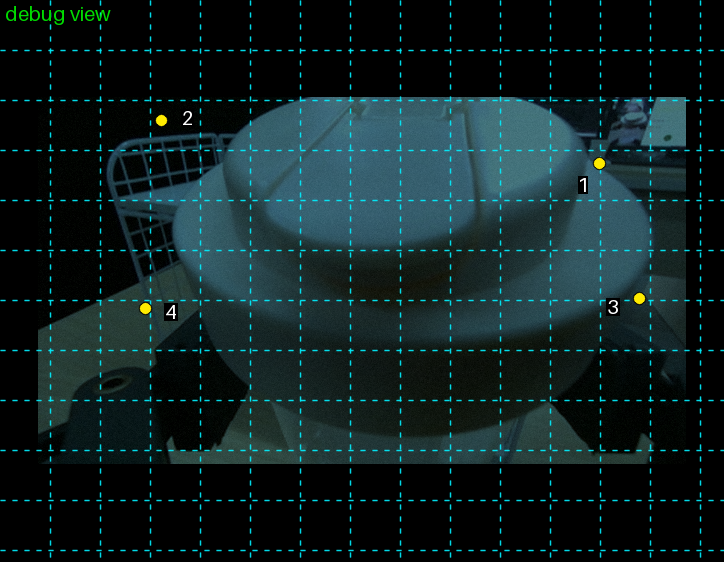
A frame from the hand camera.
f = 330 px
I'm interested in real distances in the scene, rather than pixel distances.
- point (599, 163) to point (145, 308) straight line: 169.2 cm
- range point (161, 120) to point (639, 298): 257.1 cm
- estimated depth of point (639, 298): 193.9 cm
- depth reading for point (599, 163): 139.2 cm
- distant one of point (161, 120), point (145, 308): Point (161, 120)
